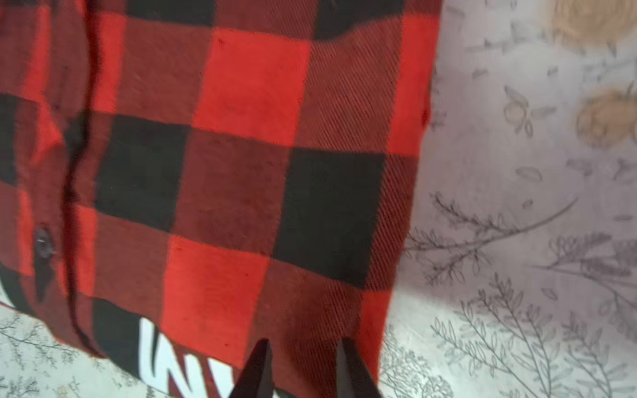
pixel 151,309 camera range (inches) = 5.0
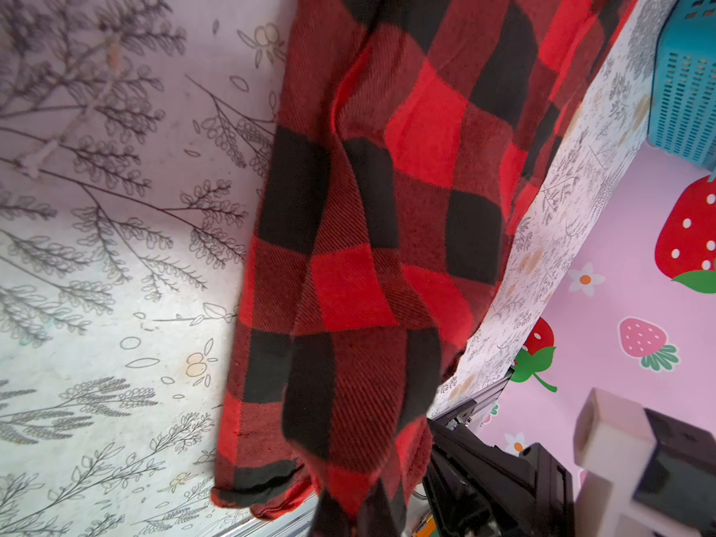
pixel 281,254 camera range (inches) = 5.1
